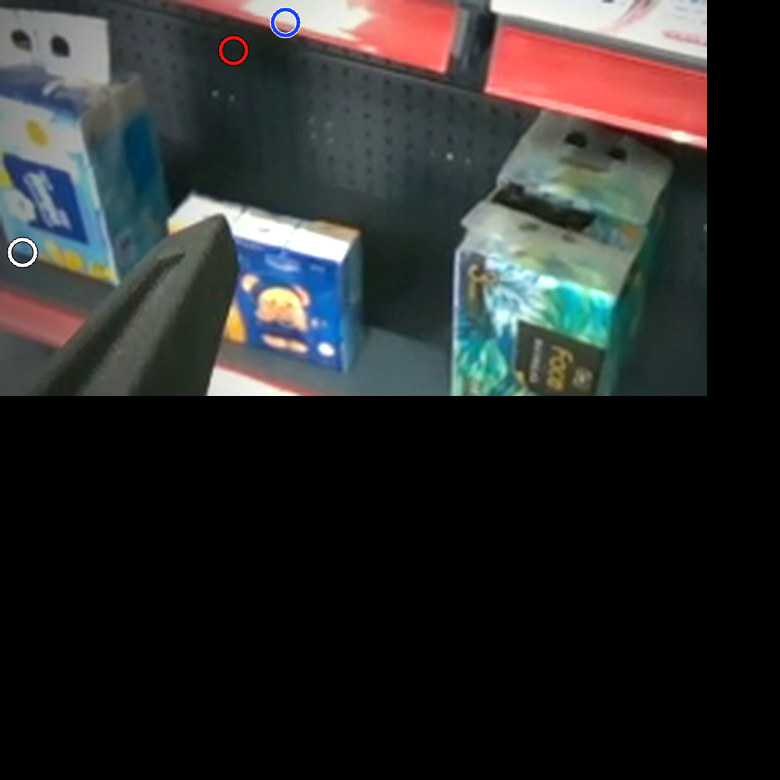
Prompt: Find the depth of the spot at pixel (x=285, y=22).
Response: 572 millimeters.

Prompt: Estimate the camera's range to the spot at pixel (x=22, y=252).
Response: 937 millimeters.

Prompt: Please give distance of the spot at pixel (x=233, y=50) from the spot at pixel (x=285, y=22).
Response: 454 millimeters.

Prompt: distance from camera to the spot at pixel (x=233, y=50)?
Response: 1016 millimeters.

